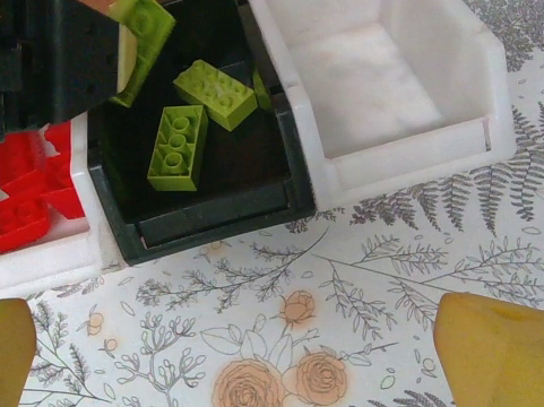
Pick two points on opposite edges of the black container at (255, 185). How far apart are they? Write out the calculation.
Physical size ≈ 11.9 cm
Edges: (89, 155), (283, 92)
Size in pixels = √((283 - 89)² + (155 - 92)²) = 204 px
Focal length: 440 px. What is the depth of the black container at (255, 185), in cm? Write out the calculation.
Distance = focal length · physical size / size in pixels = 440 · 11.9 / 204 = 25.7 cm
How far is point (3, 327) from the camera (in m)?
0.083
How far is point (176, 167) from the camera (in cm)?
30.6
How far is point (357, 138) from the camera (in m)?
0.319
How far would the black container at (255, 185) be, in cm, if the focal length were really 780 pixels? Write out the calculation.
Distance = focal length · physical size / size in pixels = 780 · 11.9 / 204 = 45.5 cm
